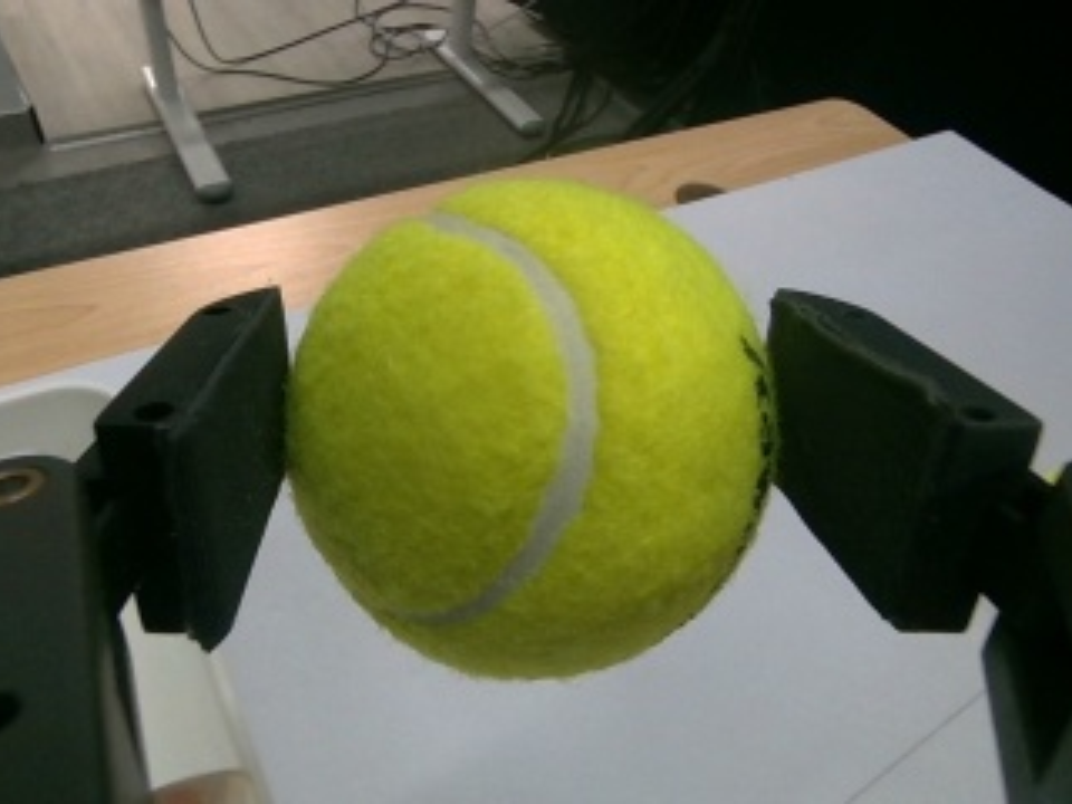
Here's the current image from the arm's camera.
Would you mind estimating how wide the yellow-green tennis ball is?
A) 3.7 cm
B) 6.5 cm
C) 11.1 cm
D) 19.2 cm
B
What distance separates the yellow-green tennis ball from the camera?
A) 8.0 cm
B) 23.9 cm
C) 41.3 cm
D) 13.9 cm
A
